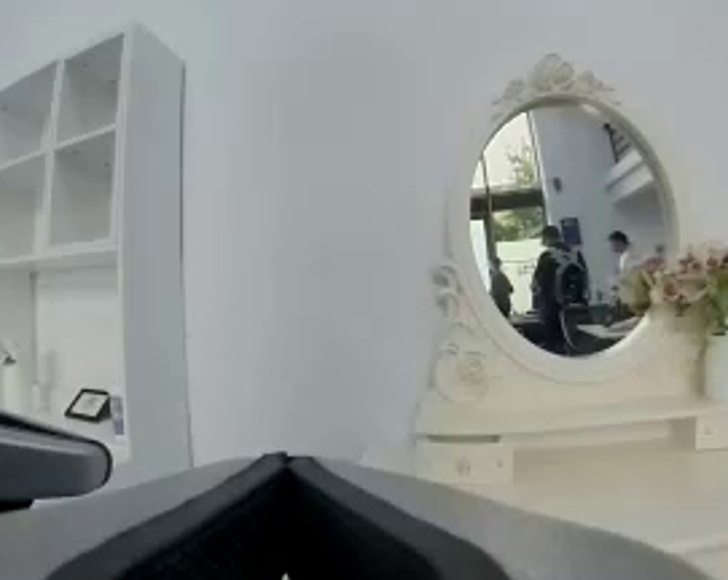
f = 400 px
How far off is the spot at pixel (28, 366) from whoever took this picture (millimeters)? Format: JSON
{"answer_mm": 1143}
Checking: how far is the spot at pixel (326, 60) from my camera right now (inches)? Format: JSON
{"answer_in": 39.6}
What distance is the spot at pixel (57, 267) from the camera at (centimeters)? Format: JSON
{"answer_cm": 103.9}
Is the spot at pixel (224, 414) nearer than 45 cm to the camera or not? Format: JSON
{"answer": false}
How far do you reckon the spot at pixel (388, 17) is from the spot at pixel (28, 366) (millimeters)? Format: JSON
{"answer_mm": 1644}
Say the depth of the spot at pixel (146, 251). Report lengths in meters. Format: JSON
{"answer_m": 0.923}
